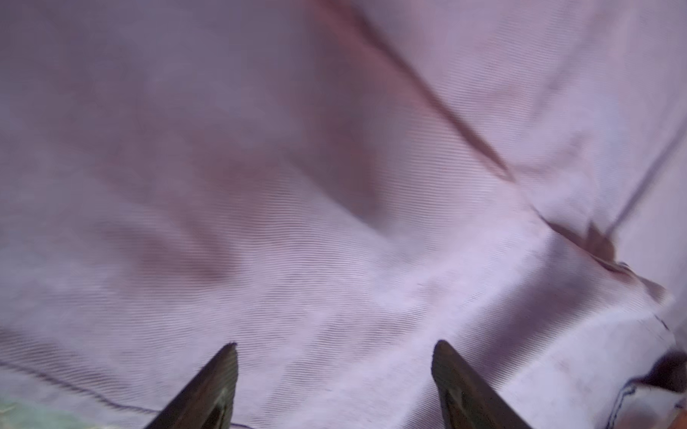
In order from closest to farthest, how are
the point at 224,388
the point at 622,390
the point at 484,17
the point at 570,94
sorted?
the point at 224,388 → the point at 484,17 → the point at 570,94 → the point at 622,390

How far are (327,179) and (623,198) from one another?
26.6cm

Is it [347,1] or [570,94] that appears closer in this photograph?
[347,1]

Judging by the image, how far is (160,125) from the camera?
0.10m

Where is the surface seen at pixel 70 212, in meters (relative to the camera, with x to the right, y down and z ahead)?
(-0.102, -0.001, 0.092)

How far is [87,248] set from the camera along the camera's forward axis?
0.319ft

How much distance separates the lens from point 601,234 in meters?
0.23

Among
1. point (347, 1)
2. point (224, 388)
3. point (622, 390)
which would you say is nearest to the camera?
point (224, 388)

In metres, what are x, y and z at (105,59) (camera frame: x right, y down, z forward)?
(-0.082, -0.050, 0.085)

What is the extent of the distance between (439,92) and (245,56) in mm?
95

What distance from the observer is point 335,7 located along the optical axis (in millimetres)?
106

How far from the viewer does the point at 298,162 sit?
11.9 centimetres

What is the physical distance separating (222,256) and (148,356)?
0.06m

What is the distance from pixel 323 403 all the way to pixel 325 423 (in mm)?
16

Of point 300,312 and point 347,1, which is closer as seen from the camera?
point 347,1

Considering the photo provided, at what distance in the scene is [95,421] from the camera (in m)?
0.12

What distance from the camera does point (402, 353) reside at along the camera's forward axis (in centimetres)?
16.9

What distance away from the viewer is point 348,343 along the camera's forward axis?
0.501ft

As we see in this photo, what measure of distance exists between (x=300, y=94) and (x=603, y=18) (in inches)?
7.72

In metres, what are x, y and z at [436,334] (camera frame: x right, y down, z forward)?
(0.062, 0.075, 0.175)

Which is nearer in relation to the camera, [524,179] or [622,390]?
[524,179]

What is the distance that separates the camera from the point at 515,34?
13.9 centimetres

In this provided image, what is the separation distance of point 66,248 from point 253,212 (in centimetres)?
7.0
